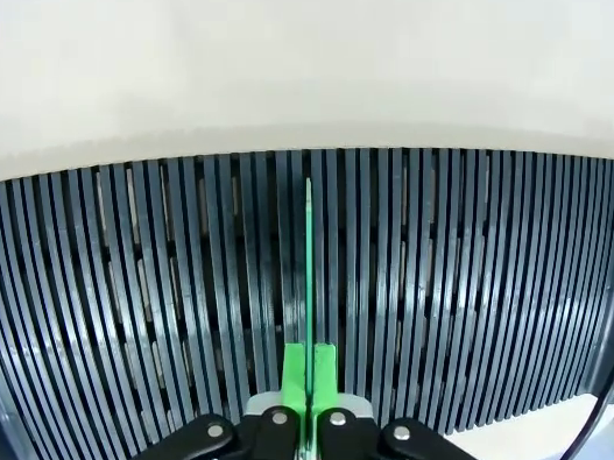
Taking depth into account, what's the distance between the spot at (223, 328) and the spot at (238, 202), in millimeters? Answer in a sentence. That's roughly 63 millimetres.
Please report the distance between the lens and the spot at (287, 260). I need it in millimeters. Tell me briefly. About 194 millimetres.
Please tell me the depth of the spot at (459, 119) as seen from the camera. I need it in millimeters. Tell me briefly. About 215 millimetres.
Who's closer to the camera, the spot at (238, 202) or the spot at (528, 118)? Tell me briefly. Going with the spot at (238, 202).
